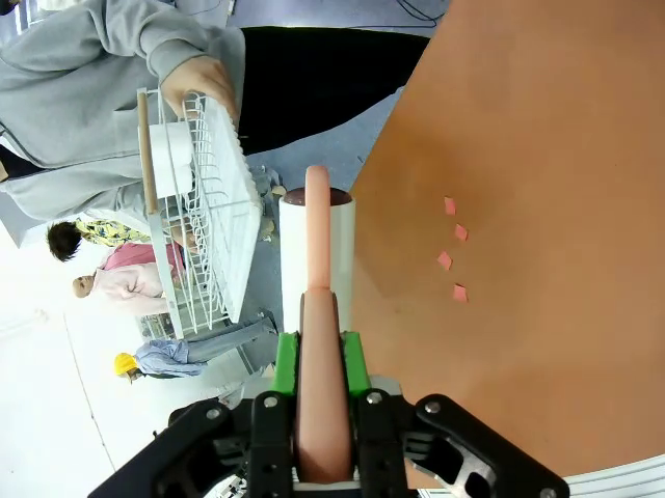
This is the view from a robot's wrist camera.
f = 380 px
How much farther from the viewer is the spot at pixel (206, 344) than the spot at pixel (451, 208) (meters)? Return JSON.
Answer:
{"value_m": 3.06}
camera-to-spot at pixel (125, 240) minus camera-to-spot at pixel (642, 208) (meters)? Return JSON.
Answer:
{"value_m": 2.00}
Tell me the distance from the viewpoint to the spot at pixel (64, 454). [meters] Return JSON.
Answer:
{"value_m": 2.82}
Camera distance of the spot at pixel (40, 374) (meters)? Return JSON.
Answer:
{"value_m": 3.15}
